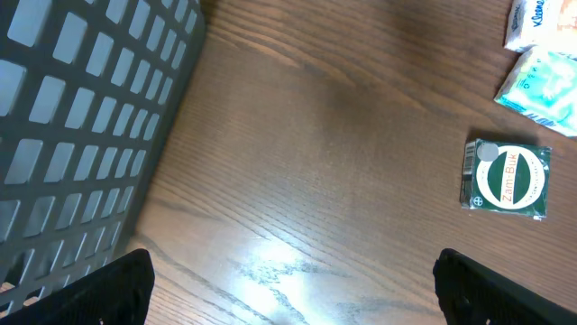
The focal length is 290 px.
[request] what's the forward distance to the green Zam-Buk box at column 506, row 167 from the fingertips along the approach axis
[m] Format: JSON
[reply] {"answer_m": 0.158}
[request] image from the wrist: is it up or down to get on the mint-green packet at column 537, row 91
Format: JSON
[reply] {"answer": "up"}
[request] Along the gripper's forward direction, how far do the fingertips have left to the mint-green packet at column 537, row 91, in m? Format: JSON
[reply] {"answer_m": 0.184}
